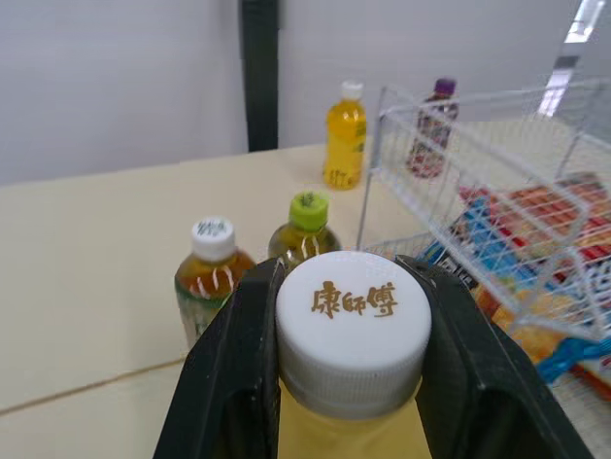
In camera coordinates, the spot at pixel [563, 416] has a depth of 2.2 in.
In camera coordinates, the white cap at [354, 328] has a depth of 2.8 in.
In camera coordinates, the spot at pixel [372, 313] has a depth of 2.9 in.
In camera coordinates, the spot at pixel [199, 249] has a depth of 10.1 in.
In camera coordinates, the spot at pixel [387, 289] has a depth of 3.0 in.
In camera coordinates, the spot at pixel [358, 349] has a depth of 2.7 in.
